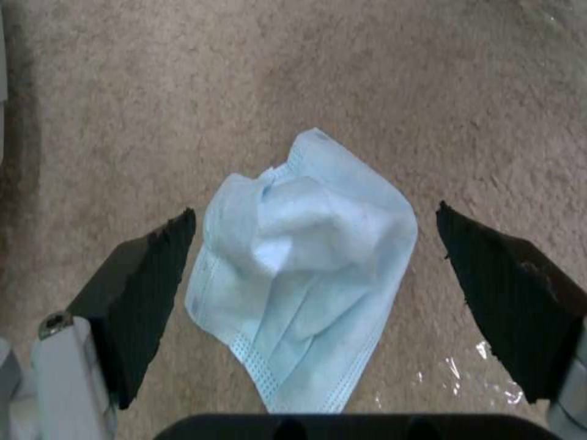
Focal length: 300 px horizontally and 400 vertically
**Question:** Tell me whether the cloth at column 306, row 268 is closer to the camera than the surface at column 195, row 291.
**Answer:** Yes.

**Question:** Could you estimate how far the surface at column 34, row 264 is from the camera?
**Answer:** 17.1 cm.

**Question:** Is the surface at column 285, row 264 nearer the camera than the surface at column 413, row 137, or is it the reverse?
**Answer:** The surface at column 285, row 264.

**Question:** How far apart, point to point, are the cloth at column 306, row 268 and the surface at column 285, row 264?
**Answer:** 1.1 cm.

